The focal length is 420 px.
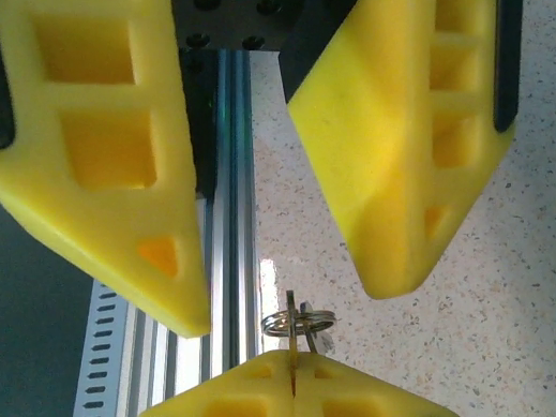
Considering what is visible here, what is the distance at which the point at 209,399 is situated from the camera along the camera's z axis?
7.0 centimetres

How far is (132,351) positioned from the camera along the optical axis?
1.098 ft

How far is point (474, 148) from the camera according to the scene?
0.08 m

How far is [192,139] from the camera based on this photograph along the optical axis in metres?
0.40

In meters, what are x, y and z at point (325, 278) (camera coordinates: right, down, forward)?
(0.035, 0.051, 0.308)

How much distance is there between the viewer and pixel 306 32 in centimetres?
10.6

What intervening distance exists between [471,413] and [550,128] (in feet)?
0.68

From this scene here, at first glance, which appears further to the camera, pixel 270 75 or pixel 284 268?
pixel 270 75

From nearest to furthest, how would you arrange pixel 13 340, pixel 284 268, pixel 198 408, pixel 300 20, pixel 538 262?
1. pixel 198 408
2. pixel 300 20
3. pixel 538 262
4. pixel 284 268
5. pixel 13 340

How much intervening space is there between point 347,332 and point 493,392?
9.4 centimetres

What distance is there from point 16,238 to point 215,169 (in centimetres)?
23.2

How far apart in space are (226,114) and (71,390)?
27.8 centimetres

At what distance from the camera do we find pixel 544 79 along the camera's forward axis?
1.050 feet

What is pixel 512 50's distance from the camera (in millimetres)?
77

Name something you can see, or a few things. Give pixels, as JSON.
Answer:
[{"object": "silvery split ring", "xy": [298, 319]}]

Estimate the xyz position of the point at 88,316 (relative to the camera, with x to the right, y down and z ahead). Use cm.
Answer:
(-16.5, 9.5, 36.6)

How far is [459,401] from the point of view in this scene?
0.24 m

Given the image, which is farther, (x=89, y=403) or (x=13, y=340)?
(x=13, y=340)
